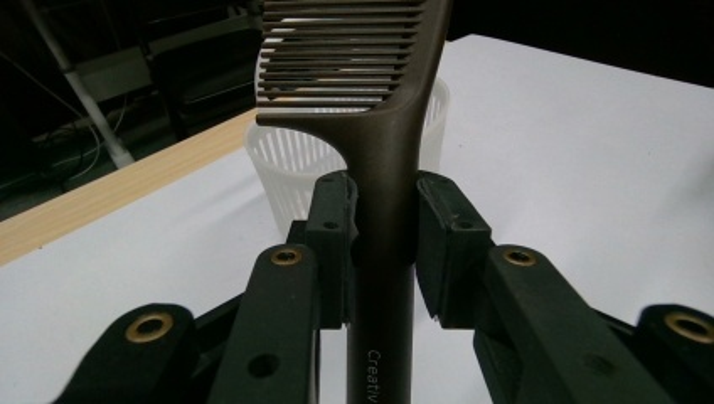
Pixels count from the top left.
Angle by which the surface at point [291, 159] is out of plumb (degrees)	4
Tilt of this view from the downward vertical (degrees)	47
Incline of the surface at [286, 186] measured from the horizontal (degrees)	78
